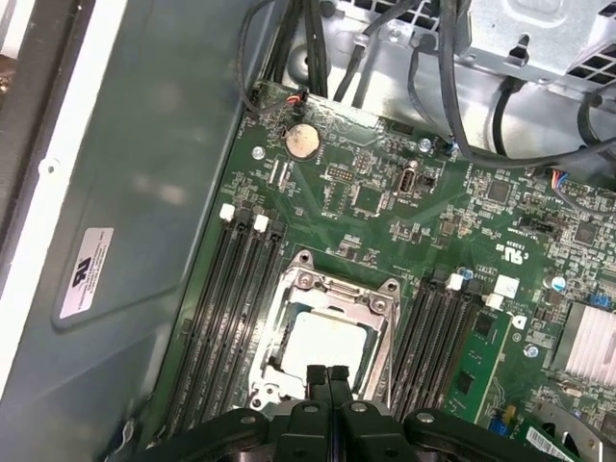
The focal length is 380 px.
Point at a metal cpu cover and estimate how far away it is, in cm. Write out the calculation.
Pixel: (325, 320)
Edges: (264, 324), (385, 362)
Size in the image = sqrt((385 - 264)**2 + (362 - 324)**2) = 127 px
Real size ~ 7.6 cm
Depth = focal length * real size / size in the image = 380 * 7.6 / 127 = 22.7 cm
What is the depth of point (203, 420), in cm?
23.3
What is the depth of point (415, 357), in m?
0.228
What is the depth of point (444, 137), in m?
0.206
